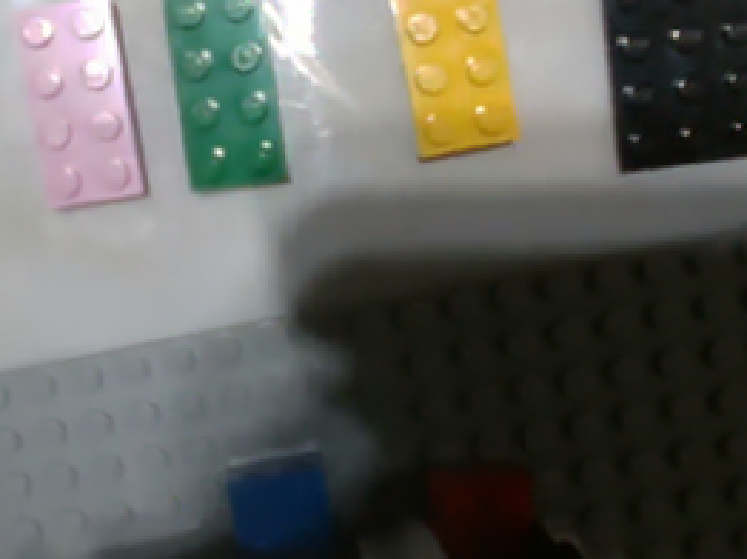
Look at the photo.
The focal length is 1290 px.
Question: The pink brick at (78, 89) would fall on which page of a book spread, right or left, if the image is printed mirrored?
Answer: Right.

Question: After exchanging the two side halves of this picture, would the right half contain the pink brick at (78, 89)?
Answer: Yes.

